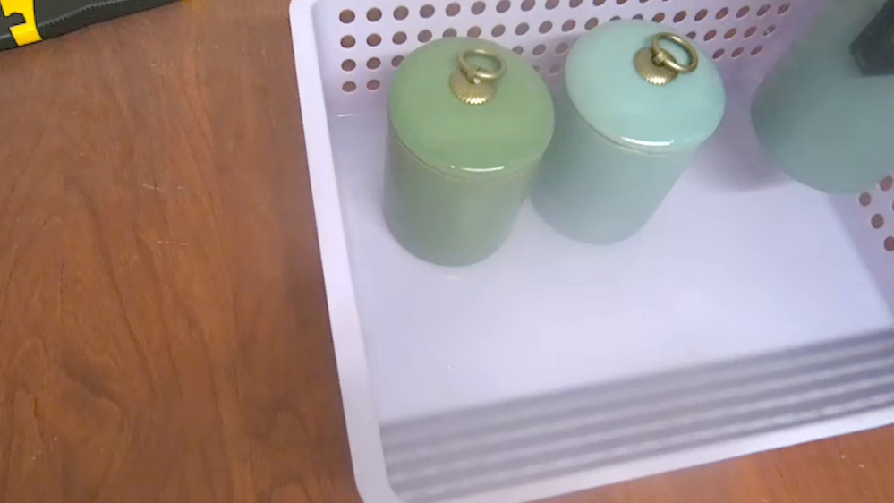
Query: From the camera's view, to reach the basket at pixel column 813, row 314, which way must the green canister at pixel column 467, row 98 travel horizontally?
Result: right
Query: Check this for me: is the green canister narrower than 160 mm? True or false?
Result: true
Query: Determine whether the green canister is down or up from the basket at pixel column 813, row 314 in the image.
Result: up
